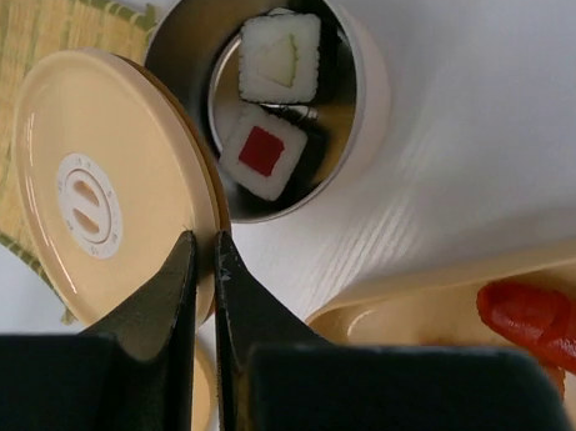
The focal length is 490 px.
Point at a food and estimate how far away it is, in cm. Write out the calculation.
Pixel: (279, 56)
Opposite edges: (279, 10), (279, 104)
Apparent span = 104 − 10 = 94 px
True span ≈ 4.2 cm
Depth = focal length × true span ÷ apparent span = 490 × 4.2 ÷ 94 = 21.9 cm
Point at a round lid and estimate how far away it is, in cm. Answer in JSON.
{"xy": [89, 206], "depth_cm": 18.5}
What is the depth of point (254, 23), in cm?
22.7
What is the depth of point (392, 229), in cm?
25.0
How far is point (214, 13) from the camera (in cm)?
24.9
